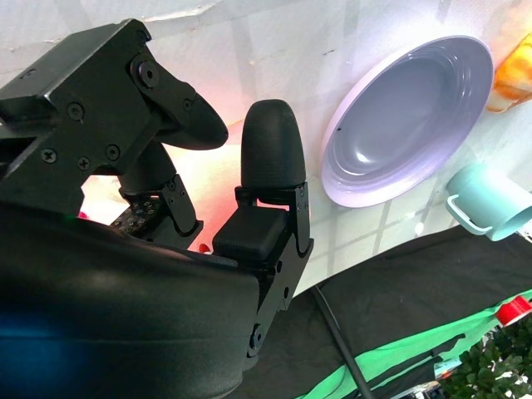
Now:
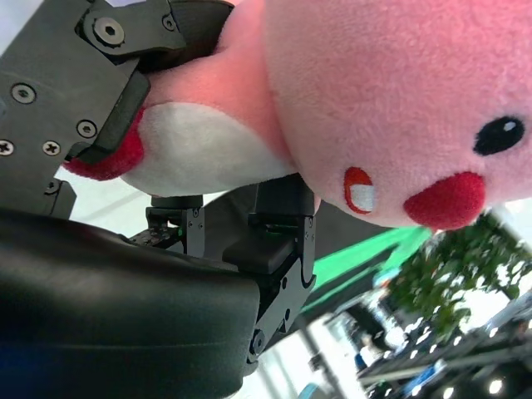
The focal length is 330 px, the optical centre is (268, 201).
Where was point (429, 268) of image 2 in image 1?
[487, 361]
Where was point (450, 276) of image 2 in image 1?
[512, 375]
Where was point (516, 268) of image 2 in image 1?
out of view
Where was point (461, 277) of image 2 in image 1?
[526, 377]
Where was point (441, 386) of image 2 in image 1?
out of view
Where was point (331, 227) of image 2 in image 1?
[399, 313]
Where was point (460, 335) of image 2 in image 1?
out of view
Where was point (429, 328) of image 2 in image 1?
out of view
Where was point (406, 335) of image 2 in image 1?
out of view
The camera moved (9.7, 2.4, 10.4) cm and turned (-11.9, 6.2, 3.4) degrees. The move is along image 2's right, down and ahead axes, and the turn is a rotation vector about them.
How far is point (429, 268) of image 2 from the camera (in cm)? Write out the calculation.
Match in image 1: (487, 361)
Lens distortion: small
With the camera's turn undone = (487, 361) rotated by (11.9, -6.2, -3.4) degrees = (432, 266)
Shift in x = 432 − 429 = 3 px, too small to triangulate
Depth by eye ≈ 375.2 cm
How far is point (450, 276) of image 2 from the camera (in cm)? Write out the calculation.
Match in image 1: (512, 375)
Lens distortion: small
With the camera's turn undone = (512, 375) rotated by (11.9, -6.2, -3.4) degrees = (452, 275)
Shift in x = 452 − 450 = 2 px, too small to triangulate
Depth by eye ≈ 368.4 cm
